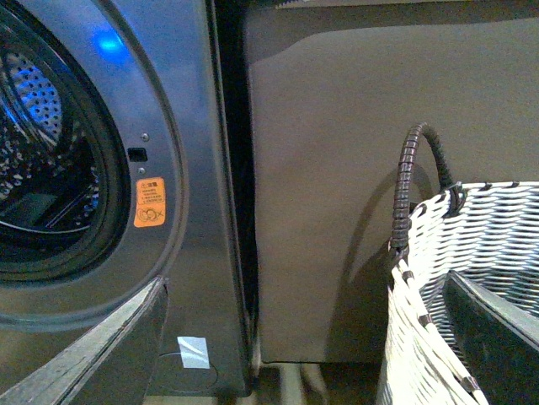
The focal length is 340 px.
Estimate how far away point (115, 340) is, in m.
0.072
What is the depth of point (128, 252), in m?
0.415
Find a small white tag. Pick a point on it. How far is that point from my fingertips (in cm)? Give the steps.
Where the fingertips would meet: pixel (296, 282), depth ≈ 10.0 cm
Small white tag: pixel (194, 348), depth ≈ 50.5 cm
Ahead = object depth − fingertip depth = 50.5 − 10.0 = 40.5 cm
Right of the fingertips ≈ -12.2 cm
Down from the fingertips ≈ 19.1 cm
Distance = √(ahead² + right² + down²) = √(40.5² + (-12.2)² + 19.1²) = 46.4 cm
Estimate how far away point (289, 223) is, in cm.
40.3
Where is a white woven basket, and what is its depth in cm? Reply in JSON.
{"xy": [489, 242], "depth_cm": 40.5}
